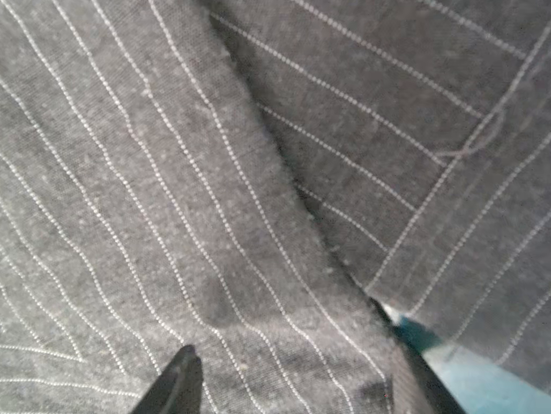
How far left or right of the fingertips is the pinstripe cloth near column 498, row 37 in centimetres? Tell me briefly. I'd say 4.4cm right.
What is the vertical displacement of the pinstripe cloth near column 498, row 37 from the gripper axis in the tool frame in centimetres? Tell me briefly. 7.6cm up relative to the gripper axis.
the depth at the pinstripe cloth near column 498, row 37 in centimetres? Tell me briefly. I'd estimate 7.2cm.
